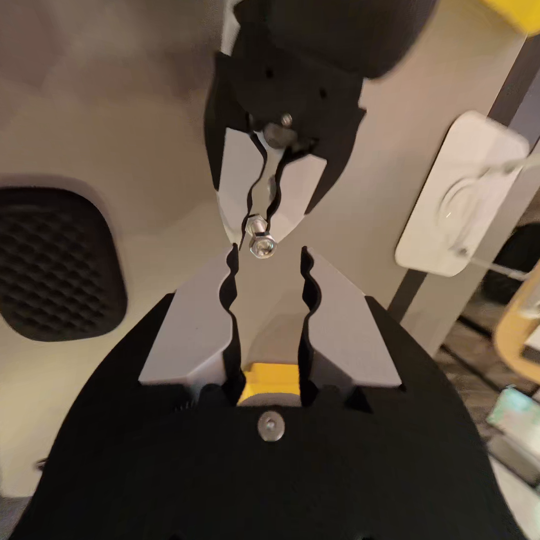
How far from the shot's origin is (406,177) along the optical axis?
0.33 meters

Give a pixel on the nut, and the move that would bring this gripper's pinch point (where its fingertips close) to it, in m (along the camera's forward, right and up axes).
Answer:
(262, 247), offset (-0.001, -0.006, 0.000)

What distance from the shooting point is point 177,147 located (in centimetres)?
25.5

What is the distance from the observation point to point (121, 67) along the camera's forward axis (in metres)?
0.22

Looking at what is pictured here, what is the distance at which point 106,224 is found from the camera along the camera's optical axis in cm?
26.4

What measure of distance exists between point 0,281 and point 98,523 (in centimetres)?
33.7

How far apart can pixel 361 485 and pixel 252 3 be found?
0.572ft

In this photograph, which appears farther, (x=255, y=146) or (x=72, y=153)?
(x=72, y=153)

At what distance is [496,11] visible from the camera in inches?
10.89

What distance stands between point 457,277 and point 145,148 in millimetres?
547

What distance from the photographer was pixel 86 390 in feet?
0.20

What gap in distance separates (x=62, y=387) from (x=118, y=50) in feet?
1.39

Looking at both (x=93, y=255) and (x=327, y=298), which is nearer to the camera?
(x=327, y=298)

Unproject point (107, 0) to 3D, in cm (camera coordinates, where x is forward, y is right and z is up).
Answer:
(20.2, -14.5, 24.1)

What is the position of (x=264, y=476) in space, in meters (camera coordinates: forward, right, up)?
(0.043, -0.001, -0.039)

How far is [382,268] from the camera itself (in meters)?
0.38

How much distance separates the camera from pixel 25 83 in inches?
8.24

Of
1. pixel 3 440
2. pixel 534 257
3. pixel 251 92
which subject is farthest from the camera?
pixel 534 257
